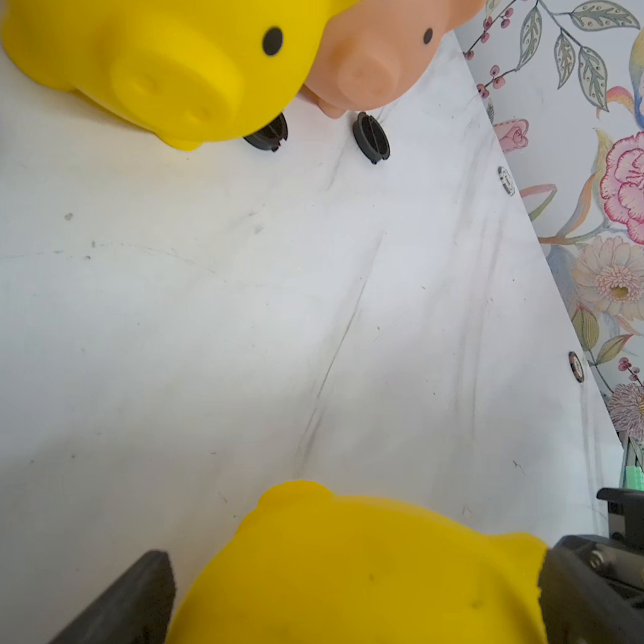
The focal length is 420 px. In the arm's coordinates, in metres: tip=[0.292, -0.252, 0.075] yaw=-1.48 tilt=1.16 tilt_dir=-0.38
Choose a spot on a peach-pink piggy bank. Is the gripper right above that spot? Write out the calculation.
Peach-pink piggy bank: at (381, 42)
Spot straight below the gripper: (358, 576)
Offset right in the picture: about 0.016 m
Offset up in the picture: about 0.220 m
Picture right, in the arm's axes = (cos(yaw), sin(yaw)) = (cos(-1.48), sin(-1.48)) = (0.091, -0.996)
Picture up, in the arm's axes = (-sin(yaw), cos(yaw)) = (0.996, 0.091)
Move = offset right * picture right + offset up * picture up = 0.016 * (0.091, -0.996) + 0.220 * (0.996, 0.091) = (0.221, 0.004) m
New position = tip + move = (0.292, -0.252) + (0.221, 0.004) = (0.513, -0.248) m
Length of the move = sqrt(0.221^2 + 0.004^2) = 0.221 m
Lined up (within 0.02 m)? 0.221 >= 0.02, so no
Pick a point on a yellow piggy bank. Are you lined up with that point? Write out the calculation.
Yellow piggy bank: at (190, 55)
Spot straight below the gripper: (358, 576)
Offset right in the picture: about -0.062 m
Offset up in the picture: about 0.118 m
Picture right, in the arm's axes = (cos(yaw), sin(yaw)) = (cos(-1.48), sin(-1.48)) = (0.091, -0.996)
Picture up, in the arm's axes = (-sin(yaw), cos(yaw)) = (0.996, 0.091)
Move = offset right * picture right + offset up * picture up = -0.062 * (0.091, -0.996) + 0.118 * (0.996, 0.091) = (0.112, 0.072) m
New position = tip + move = (0.292, -0.252) + (0.112, 0.072) = (0.404, -0.180) m
Length of the move = sqrt(0.112^2 + 0.072^2) = 0.133 m
Lined up (within 0.02 m)? 0.133 >= 0.02, so no
